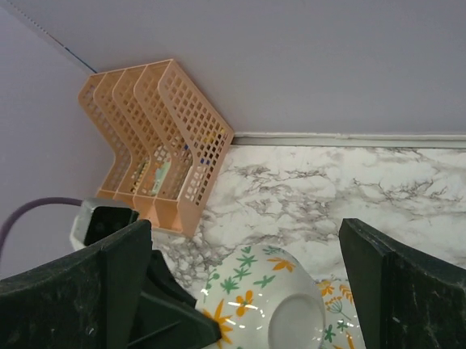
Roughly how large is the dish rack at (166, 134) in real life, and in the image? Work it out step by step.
Physical span ~ 40.4 cm
Edge pixels: (146, 65), (178, 233)
Apparent span = sqrt((178 - 146)**2 + (233 - 65)**2) = 171 px
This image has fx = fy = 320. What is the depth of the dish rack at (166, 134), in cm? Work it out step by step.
Distance from the camera = focal length * physical span / apparent span = 320 * 40.4 / 171 = 75.6 cm
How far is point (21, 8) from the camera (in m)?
0.721
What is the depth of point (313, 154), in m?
0.746
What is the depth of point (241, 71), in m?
0.667
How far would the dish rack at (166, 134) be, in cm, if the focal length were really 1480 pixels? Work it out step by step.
Distance from the camera = focal length * physical span / apparent span = 1480 * 40.4 / 171 = 349.7 cm
